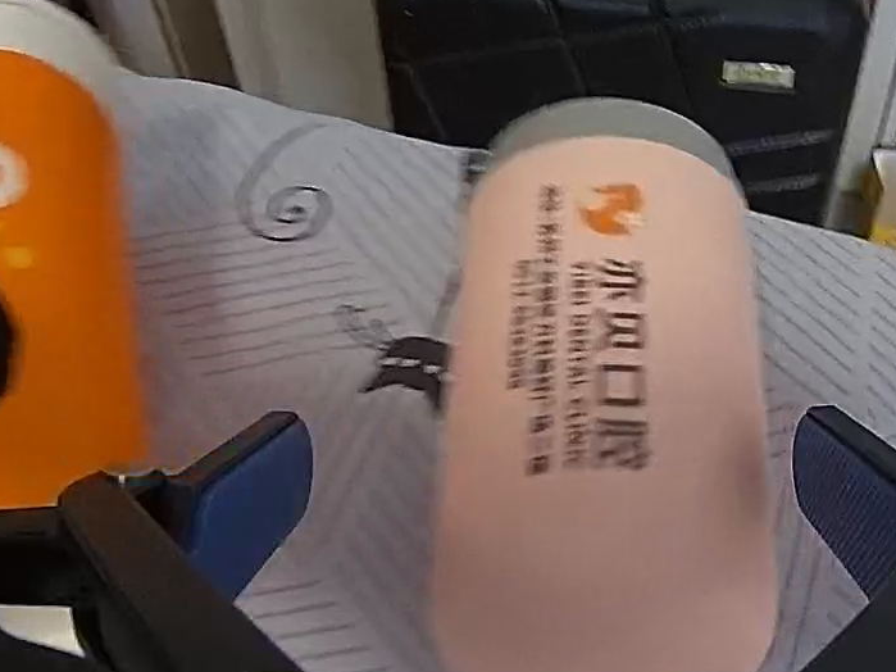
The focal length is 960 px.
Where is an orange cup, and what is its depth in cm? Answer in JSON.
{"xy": [1, 169], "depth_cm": 16.9}
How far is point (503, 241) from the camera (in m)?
0.176
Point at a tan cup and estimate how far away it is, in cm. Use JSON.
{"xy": [606, 517], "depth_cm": 13.7}
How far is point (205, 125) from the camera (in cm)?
27.9
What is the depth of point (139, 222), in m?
0.253
